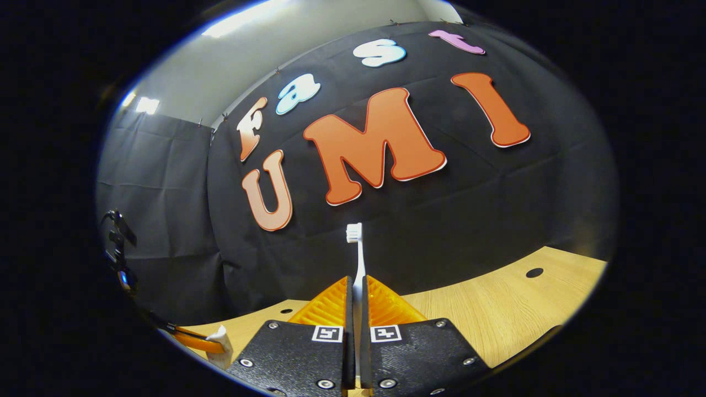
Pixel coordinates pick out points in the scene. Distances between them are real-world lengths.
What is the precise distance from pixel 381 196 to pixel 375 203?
1.15 inches

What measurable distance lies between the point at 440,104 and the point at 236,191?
79.8 cm

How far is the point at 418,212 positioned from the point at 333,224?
240 millimetres

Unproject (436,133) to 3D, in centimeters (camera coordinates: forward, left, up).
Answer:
(37.9, -20.9, 20.1)

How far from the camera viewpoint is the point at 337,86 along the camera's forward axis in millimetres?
448

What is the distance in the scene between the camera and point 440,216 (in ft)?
1.336

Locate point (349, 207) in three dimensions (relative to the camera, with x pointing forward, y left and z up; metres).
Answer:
(0.483, 0.011, -0.014)

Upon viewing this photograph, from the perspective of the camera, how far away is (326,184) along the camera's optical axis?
1.631ft

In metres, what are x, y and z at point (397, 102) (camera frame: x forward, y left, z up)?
(0.393, -0.118, 0.306)

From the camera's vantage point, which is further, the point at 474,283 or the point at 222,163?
the point at 222,163

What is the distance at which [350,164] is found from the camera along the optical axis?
459 mm

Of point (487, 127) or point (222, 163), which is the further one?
point (222, 163)

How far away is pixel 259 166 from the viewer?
1.895ft

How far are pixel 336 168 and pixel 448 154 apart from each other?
0.304m

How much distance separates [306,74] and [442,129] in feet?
1.808

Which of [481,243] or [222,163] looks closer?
[481,243]

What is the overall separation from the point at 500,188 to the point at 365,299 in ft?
1.507

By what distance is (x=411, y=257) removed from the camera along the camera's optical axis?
445mm

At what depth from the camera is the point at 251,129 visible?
0.588m

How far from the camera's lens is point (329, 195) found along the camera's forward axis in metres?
0.496

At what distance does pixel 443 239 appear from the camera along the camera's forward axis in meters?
0.411
